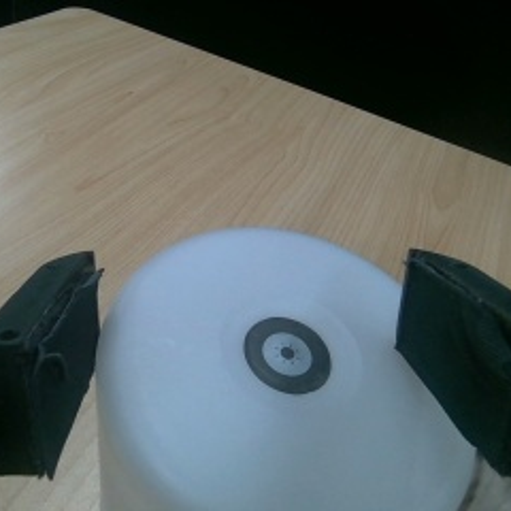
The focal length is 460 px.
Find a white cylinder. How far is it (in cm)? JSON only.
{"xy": [271, 411], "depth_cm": 8.0}
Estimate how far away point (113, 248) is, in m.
0.28
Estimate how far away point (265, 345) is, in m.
0.09
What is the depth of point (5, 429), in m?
0.07
